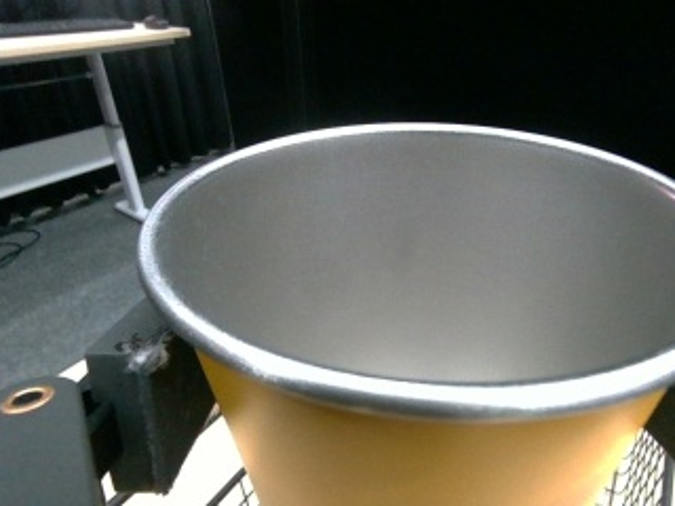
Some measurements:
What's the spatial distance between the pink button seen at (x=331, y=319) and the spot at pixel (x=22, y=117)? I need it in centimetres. not in view
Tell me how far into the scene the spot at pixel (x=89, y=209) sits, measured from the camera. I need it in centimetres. 208.1 centimetres
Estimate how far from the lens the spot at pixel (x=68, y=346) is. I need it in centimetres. 134.5 centimetres
